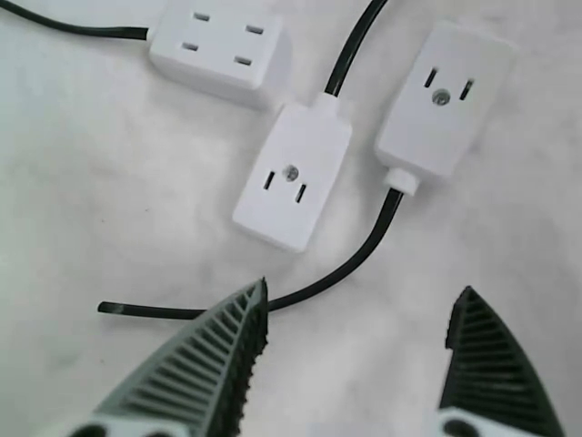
3D dist point 282,211 to point 116,90: 3.2 in.
point 562,404 camera depth: 5.0 in.
d_depth(point 165,151, point 216,312): 1.7 in.
straight-line distance point 216,312 to point 165,151: 2.7 in.
point 18,332 ↔ point 417,364 distance: 5.6 in.
lens-to-point 282,211 distance: 4.9 in.
